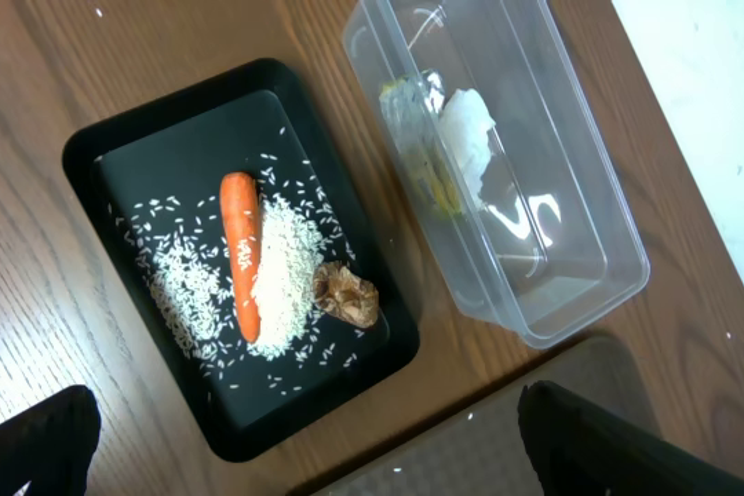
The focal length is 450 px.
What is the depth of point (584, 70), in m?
0.475
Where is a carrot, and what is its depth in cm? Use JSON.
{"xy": [240, 262], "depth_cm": 35.5}
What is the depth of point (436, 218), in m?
0.381
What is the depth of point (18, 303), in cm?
33.7
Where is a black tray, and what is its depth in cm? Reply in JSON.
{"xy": [88, 153], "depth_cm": 34.3}
